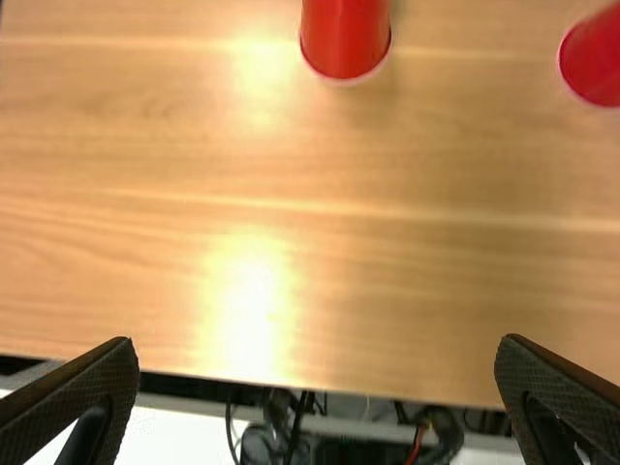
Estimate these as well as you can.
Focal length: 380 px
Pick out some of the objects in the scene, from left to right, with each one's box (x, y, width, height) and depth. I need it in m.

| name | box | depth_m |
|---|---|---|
| red cup | [300, 0, 91, 79] | 0.317 |
| red cup | [559, 2, 61, 105] | 0.337 |

